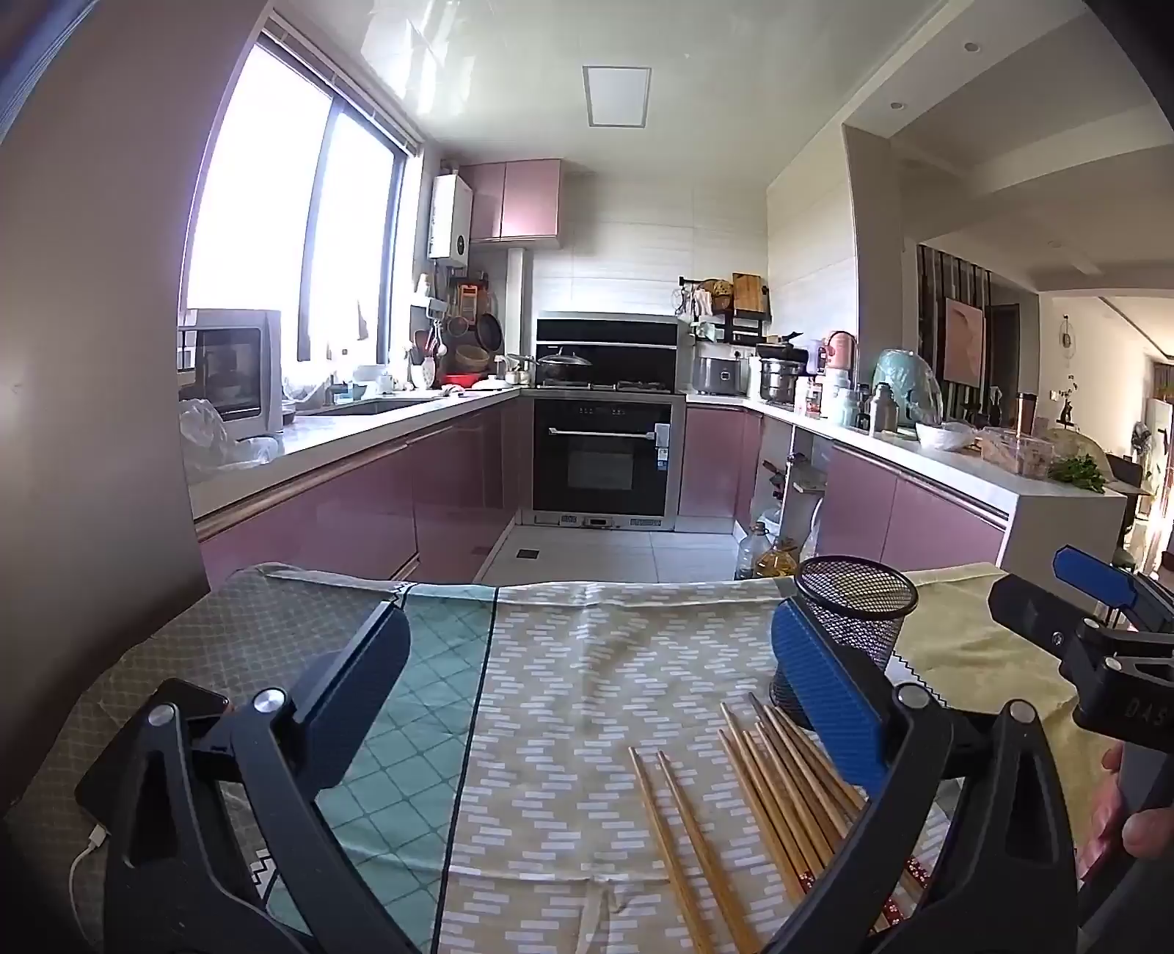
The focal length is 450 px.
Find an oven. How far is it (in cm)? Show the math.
Pixel: (605, 468)
Edges: (533, 455), (680, 464)
Size in the image = sqrt((680 - 533)**2 + (464 - 455)**2) = 147 px
Physical size ~ 79.9 cm
Distance from the camera = focal length * physical size / size in the image = 450 * 79.9 / 147 = 244.6 cm
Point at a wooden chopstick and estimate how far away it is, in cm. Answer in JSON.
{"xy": [670, 853], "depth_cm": 16.0}
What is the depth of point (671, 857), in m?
0.16
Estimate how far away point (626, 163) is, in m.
2.33
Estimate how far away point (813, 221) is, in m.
1.88
